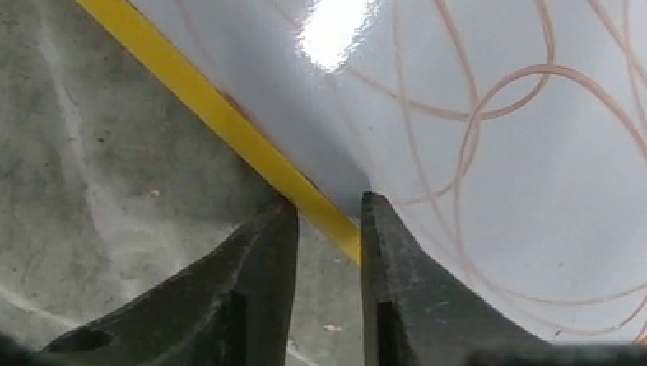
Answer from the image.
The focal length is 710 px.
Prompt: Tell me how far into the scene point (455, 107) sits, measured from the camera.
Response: 14.8 cm

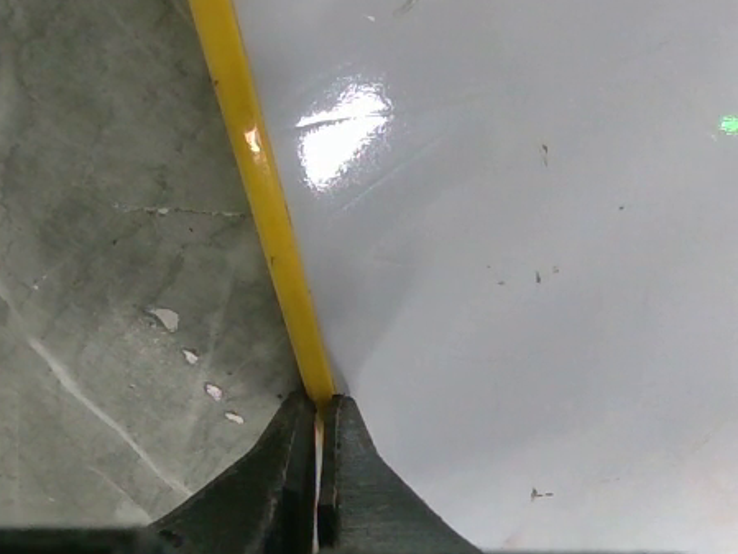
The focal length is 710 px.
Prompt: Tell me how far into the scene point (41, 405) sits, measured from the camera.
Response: 13.4 cm

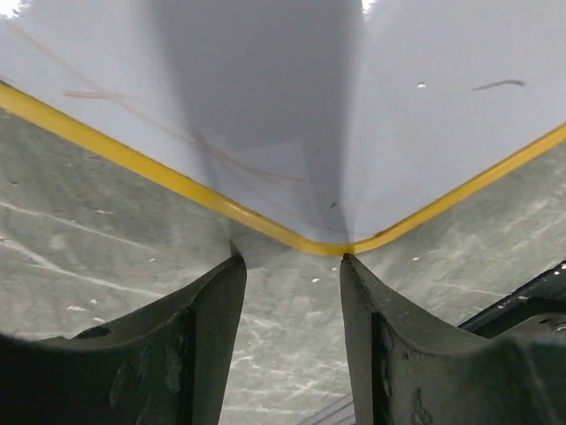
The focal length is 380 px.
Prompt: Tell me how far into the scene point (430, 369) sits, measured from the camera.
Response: 4.5 cm

